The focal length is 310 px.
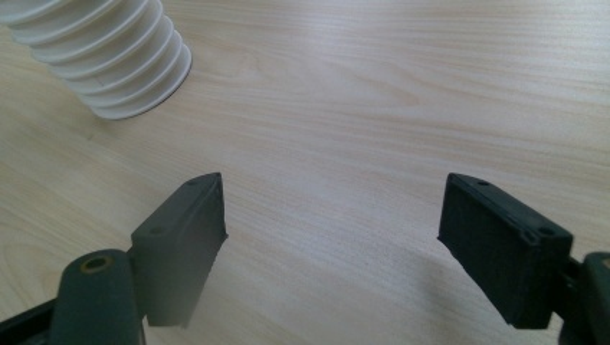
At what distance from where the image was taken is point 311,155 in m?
0.17

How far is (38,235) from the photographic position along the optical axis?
0.18 m

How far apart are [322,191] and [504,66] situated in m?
0.12

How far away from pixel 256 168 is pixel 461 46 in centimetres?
14.3

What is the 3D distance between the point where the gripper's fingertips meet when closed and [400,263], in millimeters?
47

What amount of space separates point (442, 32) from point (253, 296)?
0.19 m

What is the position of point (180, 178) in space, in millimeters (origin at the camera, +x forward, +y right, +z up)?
(181, -72, -4)

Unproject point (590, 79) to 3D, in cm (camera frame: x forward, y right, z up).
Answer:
(15.6, 14.4, 4.6)

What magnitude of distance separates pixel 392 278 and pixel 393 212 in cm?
3.0

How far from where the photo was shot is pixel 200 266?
0.264 ft

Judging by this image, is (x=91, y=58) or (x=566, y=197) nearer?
(x=566, y=197)

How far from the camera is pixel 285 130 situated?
0.603 feet

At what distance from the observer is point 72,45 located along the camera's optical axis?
18.0cm

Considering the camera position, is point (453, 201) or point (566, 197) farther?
point (566, 197)

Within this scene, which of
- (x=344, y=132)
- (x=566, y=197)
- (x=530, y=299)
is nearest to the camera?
(x=530, y=299)

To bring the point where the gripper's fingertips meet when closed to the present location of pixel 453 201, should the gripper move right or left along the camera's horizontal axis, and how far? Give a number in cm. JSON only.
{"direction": "right", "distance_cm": 3.5}

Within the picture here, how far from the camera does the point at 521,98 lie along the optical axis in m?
0.16

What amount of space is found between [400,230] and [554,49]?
0.454 ft

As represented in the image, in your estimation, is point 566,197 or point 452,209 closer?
point 452,209

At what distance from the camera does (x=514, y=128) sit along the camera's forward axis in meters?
0.15

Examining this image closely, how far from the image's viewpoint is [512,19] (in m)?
0.19

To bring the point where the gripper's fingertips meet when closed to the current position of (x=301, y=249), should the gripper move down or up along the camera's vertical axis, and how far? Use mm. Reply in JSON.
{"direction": "down", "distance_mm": 28}

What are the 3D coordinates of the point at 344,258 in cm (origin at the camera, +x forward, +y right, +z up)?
(13.5, 1.7, -3.7)

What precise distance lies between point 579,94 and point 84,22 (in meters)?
0.26

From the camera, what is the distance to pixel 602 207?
123 mm

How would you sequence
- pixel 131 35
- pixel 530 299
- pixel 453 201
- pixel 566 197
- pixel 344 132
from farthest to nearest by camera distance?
pixel 131 35 > pixel 344 132 > pixel 566 197 > pixel 453 201 > pixel 530 299

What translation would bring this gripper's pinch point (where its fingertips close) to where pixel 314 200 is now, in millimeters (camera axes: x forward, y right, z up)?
(42, -4, -7)
